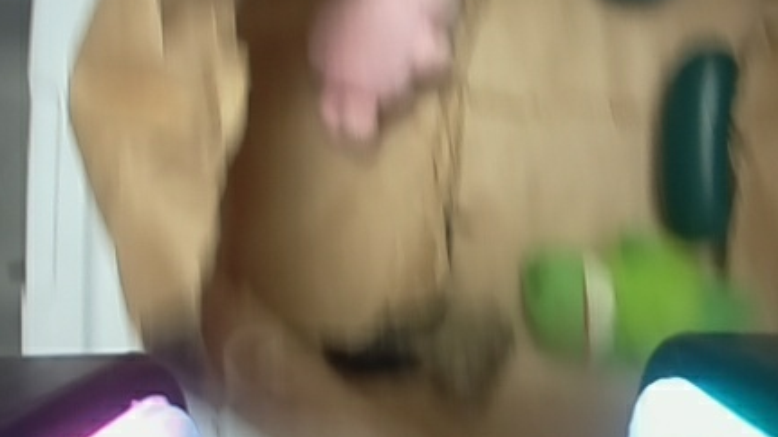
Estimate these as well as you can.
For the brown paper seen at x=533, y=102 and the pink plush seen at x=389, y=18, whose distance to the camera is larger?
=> The brown paper.
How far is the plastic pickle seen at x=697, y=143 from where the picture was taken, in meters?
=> 0.206 meters.
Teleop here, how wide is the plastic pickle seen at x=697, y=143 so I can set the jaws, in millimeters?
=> 25 millimeters.
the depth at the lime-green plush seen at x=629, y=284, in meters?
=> 0.199 meters.
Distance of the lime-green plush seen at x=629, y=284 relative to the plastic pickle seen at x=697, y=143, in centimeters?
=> 5.6 centimeters.
